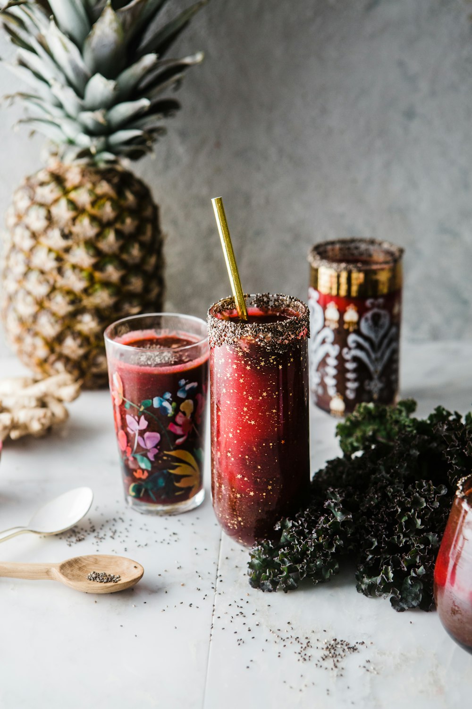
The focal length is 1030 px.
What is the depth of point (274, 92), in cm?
89.0
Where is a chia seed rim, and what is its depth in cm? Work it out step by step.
Position in the image: (259, 330)
Edge pixels: (208, 324), (308, 320)
Size in the image = sqrt((308 - 208)**2 + (324 - 320)**2) = 100 px
Physical size ~ 5.9 cm
Distance = focal length * physical size / size in the image = 1030 * 5.9 / 100 = 60.8 cm
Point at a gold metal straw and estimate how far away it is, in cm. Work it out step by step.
Position in the image: (230, 258)
Edge pixels: (216, 197), (245, 320)
Size in the image = sqrt((245 - 216)**2 + (320 - 197)**2) = 126 px
Physical size ~ 7.5 cm
Distance = focal length * physical size / size in the image = 1030 * 7.5 / 126 = 61.3 cm
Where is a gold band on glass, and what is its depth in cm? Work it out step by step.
Position in the image: (356, 268)
Edge pixels: (311, 267), (402, 269)
Size in the image = sqrt((402 - 311)**2 + (269 - 267)**2) = 91 px
Physical size ~ 6.9 cm
Distance = focal length * physical size / size in the image = 1030 * 6.9 / 91 = 78.1 cm
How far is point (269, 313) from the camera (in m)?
0.645
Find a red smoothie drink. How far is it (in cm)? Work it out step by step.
Position in the image: (259, 414)
Edge pixels: (250, 544), (261, 295)
Size in the image = sqrt((261 - 250)**2 + (544 - 295)**2) = 249 px
Physical size ~ 14.9 cm
Distance = focal length * physical size / size in the image = 1030 * 14.9 / 249 = 61.6 cm
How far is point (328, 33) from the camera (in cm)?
87.0
